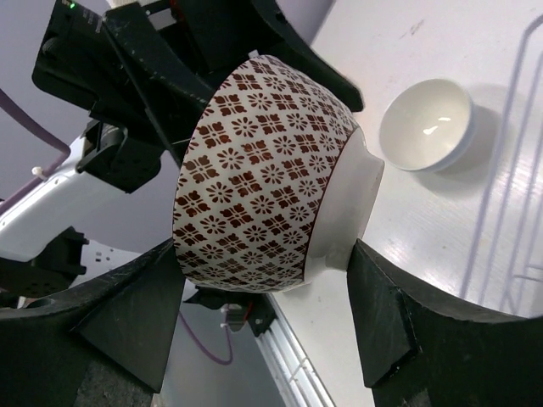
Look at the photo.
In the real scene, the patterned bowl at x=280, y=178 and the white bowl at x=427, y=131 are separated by 39.0 cm, point to point.
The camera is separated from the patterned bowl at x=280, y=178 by 11.6 cm.
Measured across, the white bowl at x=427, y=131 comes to 11.7 cm.
